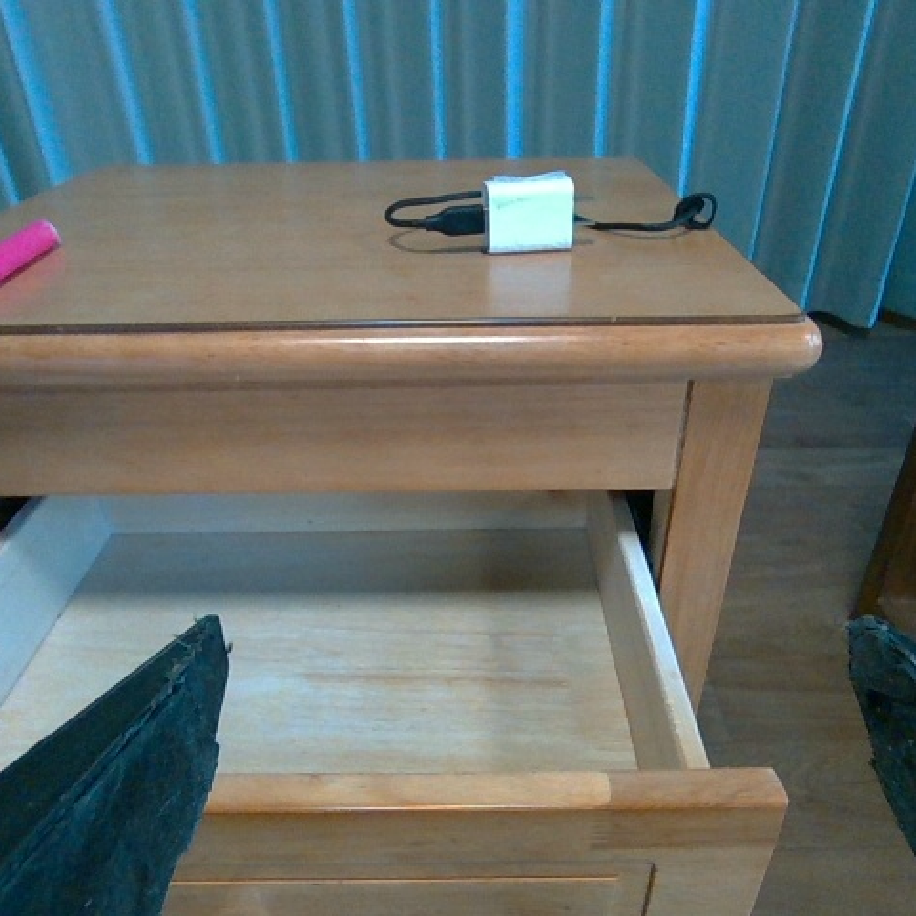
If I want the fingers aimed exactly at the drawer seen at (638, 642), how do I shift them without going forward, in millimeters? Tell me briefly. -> 74 millimeters right and 182 millimeters down, then it's aligned.
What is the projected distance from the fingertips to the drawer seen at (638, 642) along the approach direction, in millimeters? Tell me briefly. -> About 194 millimeters, forward only.
